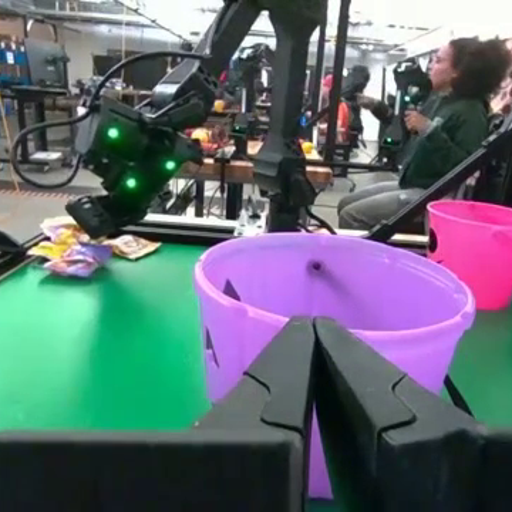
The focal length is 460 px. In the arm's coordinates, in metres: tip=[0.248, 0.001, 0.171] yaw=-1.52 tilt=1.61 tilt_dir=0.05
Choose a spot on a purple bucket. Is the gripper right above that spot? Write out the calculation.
Purple bucket: at (273, 278)
Where the gripper would land: below the picture
Error right in the picture: about -0.007 m
Error up in the picture: about 0.257 m
Picture right, in the arm's axes = (cos(yaw), sin(yaw)) = (cos(-1.52), sin(-1.52)) = (0.051, -0.999)
Picture up, in the arm's axes = (-sin(yaw), cos(yaw)) = (0.999, 0.051)
Move = error right * picture right + error up * picture up = -0.007 * (0.051, -0.999) + 0.257 * (0.999, 0.051) = (0.256, 0.020) m
New position = tip + move = (0.248, 0.001) + (0.256, 0.020) = (0.504, 0.021) m
Length of the move = sqrt(0.256^2 + 0.020^2) = 0.257 m
Lined up (within 0.02 m)? 0.257 >= 0.02, so no
